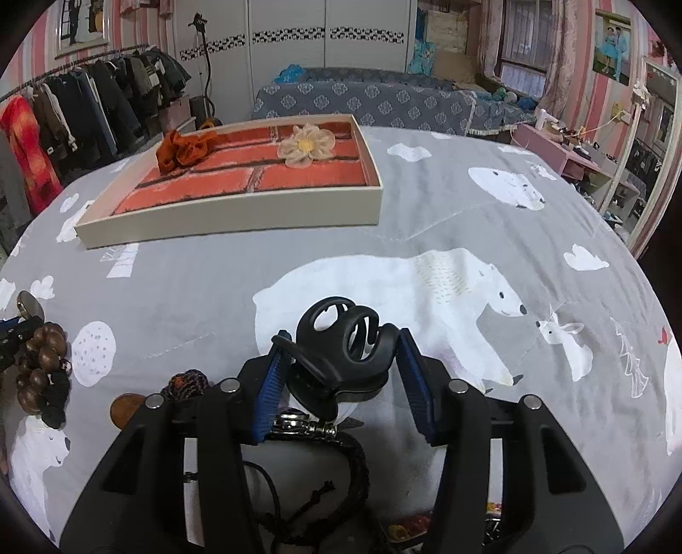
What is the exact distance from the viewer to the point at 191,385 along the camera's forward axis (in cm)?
10.4

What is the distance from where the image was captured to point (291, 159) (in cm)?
29.1

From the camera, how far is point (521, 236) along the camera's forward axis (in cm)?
20.0

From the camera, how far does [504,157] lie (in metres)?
0.339

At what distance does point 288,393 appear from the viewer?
0.114m

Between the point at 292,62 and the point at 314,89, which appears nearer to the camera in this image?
the point at 314,89

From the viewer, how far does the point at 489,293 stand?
15.7 centimetres

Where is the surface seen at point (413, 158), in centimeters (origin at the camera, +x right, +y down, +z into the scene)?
(9.1, -14.2, 30.2)

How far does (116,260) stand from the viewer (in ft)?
0.606

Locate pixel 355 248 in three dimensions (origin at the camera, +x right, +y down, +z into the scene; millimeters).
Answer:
(11, -17, 192)

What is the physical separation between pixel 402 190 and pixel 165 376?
0.251 m

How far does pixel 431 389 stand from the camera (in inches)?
2.92

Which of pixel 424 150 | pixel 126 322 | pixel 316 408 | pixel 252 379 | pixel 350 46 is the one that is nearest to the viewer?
pixel 252 379

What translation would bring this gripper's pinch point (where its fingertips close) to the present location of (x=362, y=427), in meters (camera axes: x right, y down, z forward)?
(0.009, 0.036, -0.022)

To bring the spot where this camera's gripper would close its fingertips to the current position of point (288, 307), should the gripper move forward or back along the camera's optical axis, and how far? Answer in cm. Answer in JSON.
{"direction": "forward", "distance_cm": 2.7}

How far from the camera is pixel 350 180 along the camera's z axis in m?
0.259

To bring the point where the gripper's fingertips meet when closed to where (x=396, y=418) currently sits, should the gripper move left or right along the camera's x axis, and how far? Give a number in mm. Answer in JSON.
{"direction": "right", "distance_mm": 25}

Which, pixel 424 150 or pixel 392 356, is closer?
pixel 392 356

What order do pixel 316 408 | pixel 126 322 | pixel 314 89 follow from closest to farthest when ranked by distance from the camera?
pixel 316 408
pixel 126 322
pixel 314 89

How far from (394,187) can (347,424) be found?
8.52 inches

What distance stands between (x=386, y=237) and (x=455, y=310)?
7.9 centimetres

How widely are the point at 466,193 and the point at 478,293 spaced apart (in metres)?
0.138

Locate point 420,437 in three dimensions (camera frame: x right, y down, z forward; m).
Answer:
(0.037, 0.078, 0.102)

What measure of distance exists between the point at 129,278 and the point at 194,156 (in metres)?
0.214

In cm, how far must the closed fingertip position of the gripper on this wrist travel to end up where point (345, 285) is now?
4.8

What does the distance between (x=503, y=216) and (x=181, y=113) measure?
3.135 meters
